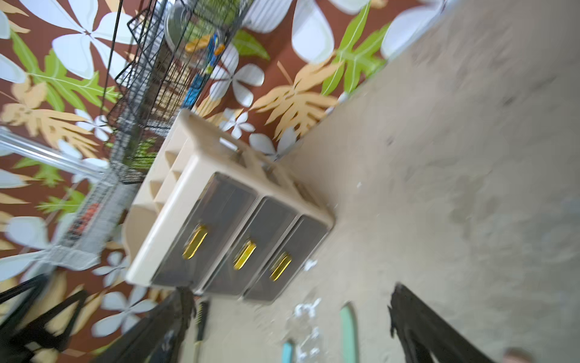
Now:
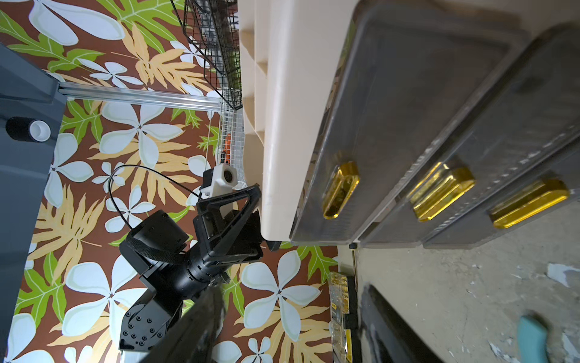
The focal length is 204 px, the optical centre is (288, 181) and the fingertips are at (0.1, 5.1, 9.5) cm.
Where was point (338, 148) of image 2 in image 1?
[200, 217]
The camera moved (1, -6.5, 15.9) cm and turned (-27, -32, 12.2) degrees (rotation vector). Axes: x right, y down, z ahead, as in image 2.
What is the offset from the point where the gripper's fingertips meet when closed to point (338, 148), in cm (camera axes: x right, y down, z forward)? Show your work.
Same point in image 1: (200, 217)
Lens distortion: small, but non-square pixels can throw off triangulation
Depth by eye ~ 10.9 cm
Right of the camera ~ 2.7 cm
Down from the camera ~ -1.6 cm
Offset = (right, down, depth) - fingertips = (2.7, -1.6, 10.9) - (0.1, 5.1, 9.5) = (2.6, -6.7, 1.4) cm
Would the fingertips close on that exact spot? no
